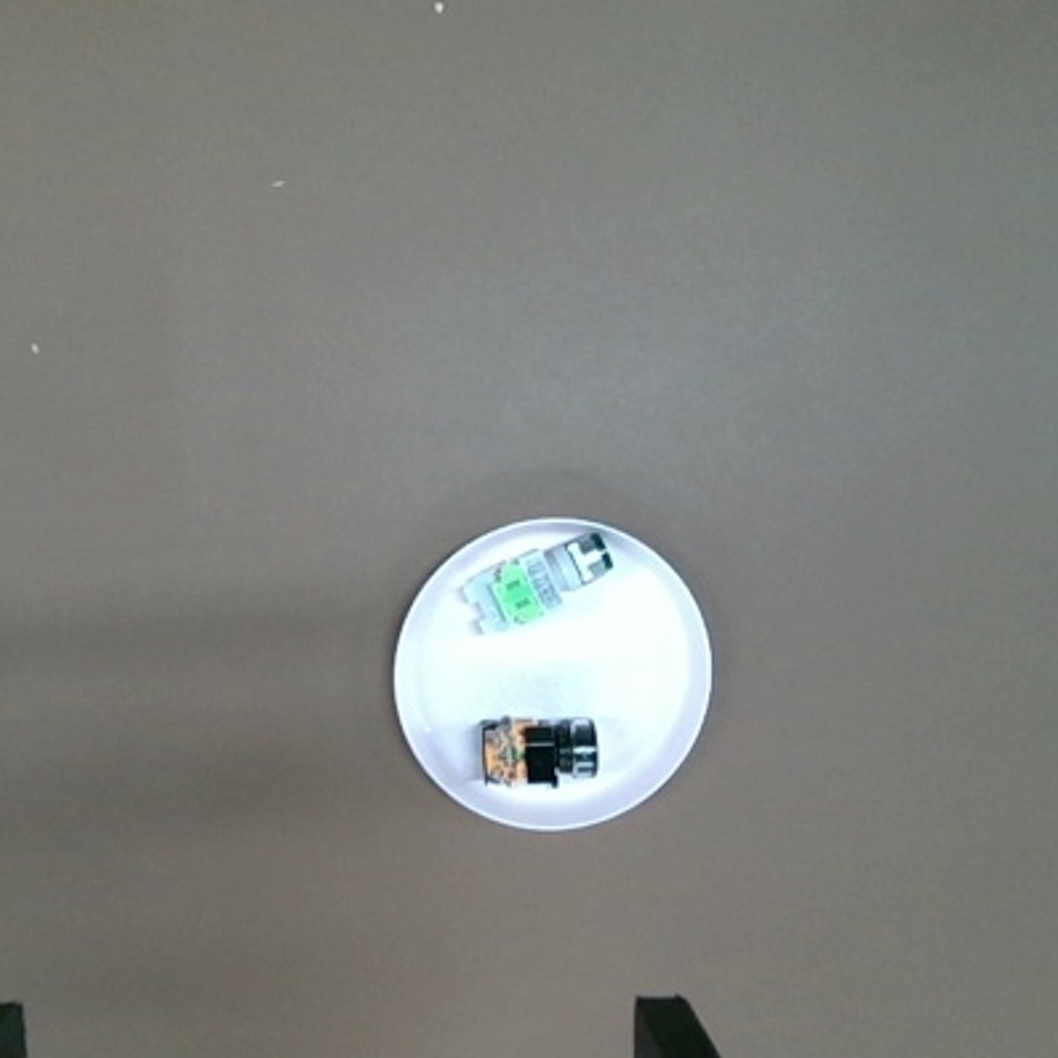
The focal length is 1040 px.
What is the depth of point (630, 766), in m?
0.621
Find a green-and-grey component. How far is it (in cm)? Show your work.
Position in the image: (518, 587)
Edges: (478, 608), (609, 555)
Size in the image = √((609 - 478)² + (608 - 555)²) = 141 px
True size ≈ 7.9 cm
Depth = focal length × true size / size in the image = 1040 × 7.9 / 141 = 58.3 cm
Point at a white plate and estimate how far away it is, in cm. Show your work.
Position in the image: (619, 659)
Edges: (395, 674), (710, 674)
Size in the image = 710 - 395 = 315 px
True size ≈ 18.3 cm
Depth = focal length × true size / size in the image = 1040 × 18.3 / 315 = 60.4 cm
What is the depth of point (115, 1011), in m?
0.656
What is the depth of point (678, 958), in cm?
64.5
